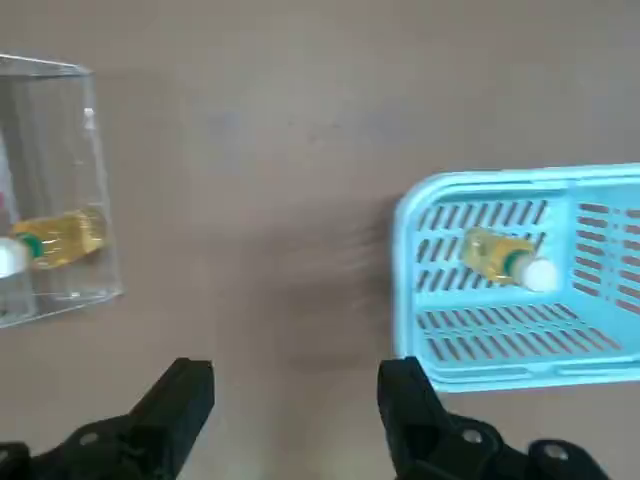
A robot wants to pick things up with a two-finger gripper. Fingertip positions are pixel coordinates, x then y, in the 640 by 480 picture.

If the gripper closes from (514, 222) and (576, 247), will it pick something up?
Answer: No

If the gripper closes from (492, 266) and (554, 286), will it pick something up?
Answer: Yes

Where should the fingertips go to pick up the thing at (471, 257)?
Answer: [[493, 292], [562, 266]]

